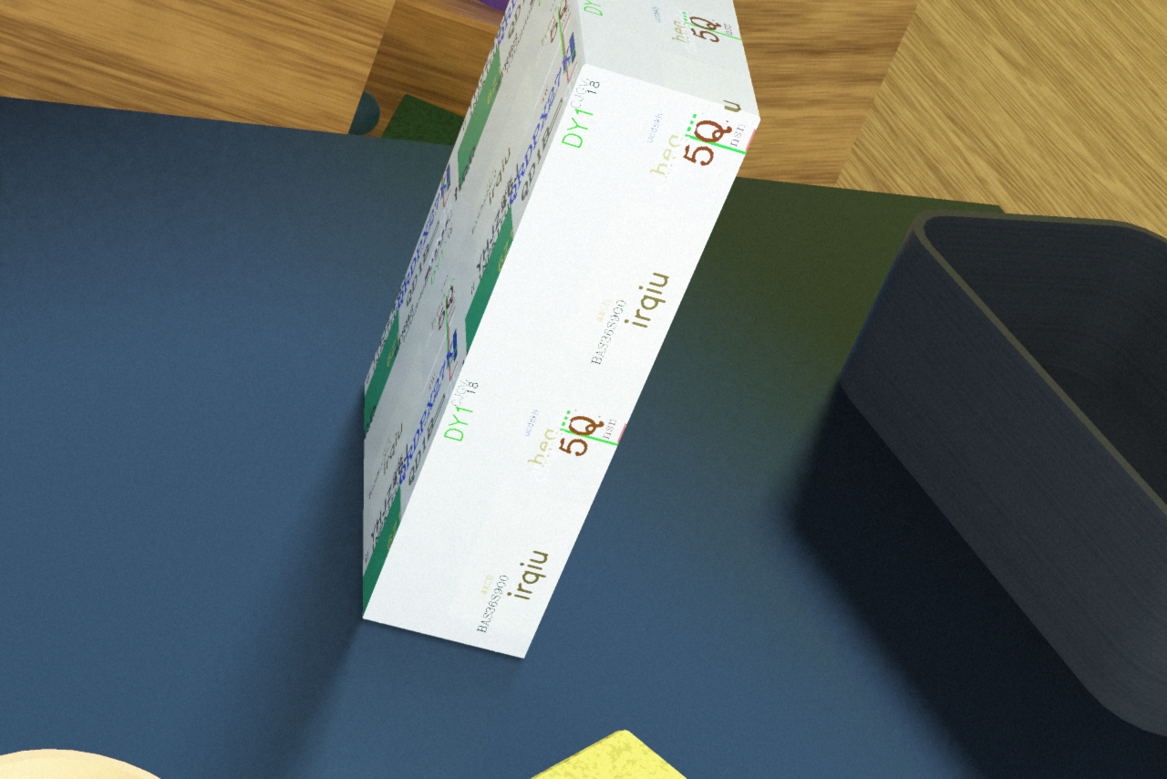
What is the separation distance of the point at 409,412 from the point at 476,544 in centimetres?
5.8

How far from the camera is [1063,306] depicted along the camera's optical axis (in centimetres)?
129.5

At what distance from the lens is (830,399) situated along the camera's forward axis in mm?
1225

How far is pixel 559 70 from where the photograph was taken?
90.6cm

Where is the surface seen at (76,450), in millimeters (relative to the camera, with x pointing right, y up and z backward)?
(-176, -21, -1006)

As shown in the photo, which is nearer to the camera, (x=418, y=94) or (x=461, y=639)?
(x=461, y=639)

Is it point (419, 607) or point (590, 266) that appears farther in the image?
point (419, 607)

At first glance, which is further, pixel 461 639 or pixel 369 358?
pixel 369 358

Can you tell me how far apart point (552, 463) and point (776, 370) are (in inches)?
11.52

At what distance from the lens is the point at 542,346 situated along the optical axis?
0.928m

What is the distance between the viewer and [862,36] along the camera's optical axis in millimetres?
2366

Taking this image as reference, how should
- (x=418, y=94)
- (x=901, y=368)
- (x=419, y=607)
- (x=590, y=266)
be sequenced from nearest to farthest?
1. (x=590, y=266)
2. (x=419, y=607)
3. (x=901, y=368)
4. (x=418, y=94)

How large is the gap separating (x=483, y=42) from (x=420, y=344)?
1.643 meters

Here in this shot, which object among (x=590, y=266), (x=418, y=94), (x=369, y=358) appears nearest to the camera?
(x=590, y=266)

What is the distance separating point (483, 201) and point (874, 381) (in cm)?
29.8

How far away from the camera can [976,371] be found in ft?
3.816

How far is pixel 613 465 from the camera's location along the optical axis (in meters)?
1.121

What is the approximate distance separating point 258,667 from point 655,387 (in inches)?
11.37

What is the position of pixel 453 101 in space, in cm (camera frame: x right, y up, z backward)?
(-11.9, 26.3, -265.9)

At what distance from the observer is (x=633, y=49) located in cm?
89.6

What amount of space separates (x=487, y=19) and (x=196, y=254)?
51.25 inches

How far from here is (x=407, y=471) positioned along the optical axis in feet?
3.195

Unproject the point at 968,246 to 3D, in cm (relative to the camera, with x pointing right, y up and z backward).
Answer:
(16.5, 6.1, -124.2)
